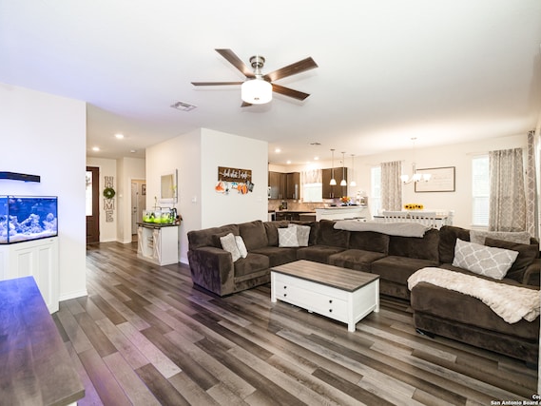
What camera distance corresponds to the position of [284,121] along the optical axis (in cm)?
469

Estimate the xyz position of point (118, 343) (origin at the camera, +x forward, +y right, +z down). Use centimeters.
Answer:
(250, -141, 130)

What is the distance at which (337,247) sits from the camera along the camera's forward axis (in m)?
4.70

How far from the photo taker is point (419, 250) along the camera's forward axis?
151 inches

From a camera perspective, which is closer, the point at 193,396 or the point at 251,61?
the point at 193,396

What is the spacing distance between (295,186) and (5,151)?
8.25 meters

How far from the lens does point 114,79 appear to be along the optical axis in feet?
9.83

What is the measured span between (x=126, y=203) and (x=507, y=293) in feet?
28.8

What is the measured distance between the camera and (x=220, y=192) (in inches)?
212

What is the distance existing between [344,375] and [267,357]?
63 centimetres

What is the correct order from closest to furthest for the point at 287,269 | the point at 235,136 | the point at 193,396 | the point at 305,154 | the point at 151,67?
the point at 193,396
the point at 151,67
the point at 287,269
the point at 235,136
the point at 305,154

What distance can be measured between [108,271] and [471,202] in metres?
8.04

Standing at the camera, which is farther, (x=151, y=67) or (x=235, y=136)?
(x=235, y=136)

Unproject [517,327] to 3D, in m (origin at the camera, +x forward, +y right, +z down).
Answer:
(2.12, 1.91, 0.97)

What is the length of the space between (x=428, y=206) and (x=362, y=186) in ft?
6.29

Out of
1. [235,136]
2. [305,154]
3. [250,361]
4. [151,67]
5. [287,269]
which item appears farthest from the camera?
[305,154]

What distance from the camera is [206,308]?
130 inches

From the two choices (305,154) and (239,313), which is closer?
(239,313)

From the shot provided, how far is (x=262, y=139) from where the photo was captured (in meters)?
6.10

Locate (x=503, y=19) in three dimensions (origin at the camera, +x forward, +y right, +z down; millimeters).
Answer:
(2105, 1793, -1413)

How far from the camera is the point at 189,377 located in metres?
2.03

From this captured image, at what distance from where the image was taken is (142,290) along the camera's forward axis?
3.93 metres

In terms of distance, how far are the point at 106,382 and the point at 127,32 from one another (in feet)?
8.88
